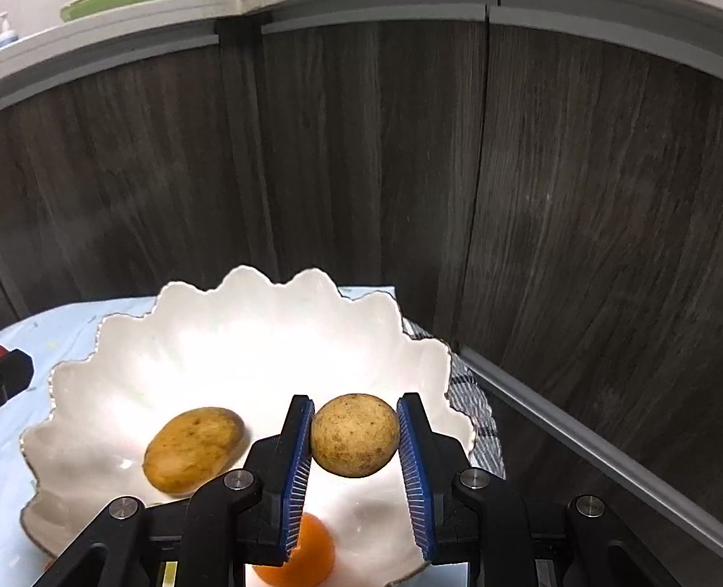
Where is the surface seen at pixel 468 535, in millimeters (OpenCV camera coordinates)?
(20, 45, 61)

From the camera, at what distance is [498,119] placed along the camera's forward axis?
0.259m

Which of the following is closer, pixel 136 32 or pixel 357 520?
pixel 357 520

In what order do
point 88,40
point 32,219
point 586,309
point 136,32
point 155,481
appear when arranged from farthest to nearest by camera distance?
point 32,219, point 136,32, point 88,40, point 586,309, point 155,481

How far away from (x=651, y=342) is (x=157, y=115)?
0.594 meters

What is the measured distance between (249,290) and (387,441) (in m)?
0.235

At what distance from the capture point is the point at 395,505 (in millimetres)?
200

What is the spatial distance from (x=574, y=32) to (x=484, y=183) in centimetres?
14.5

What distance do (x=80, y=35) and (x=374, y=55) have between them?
0.353 metres

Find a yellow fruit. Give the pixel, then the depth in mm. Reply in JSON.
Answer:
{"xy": [192, 450], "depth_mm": 209}

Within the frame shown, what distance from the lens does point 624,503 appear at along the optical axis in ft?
0.927

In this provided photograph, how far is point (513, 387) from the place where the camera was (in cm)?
36.2

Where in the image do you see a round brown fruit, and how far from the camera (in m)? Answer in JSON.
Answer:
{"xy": [355, 435], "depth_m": 0.099}

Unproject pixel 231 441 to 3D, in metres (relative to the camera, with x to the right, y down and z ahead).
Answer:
(-0.083, 0.095, 0.227)

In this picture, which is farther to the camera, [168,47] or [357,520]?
[168,47]

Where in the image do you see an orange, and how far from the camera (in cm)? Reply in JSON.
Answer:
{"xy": [300, 560], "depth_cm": 15.8}

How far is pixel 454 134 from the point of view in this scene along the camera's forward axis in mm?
297

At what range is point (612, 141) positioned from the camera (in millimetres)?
198

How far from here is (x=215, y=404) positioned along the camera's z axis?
0.931 feet

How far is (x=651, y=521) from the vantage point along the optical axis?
25.8 cm
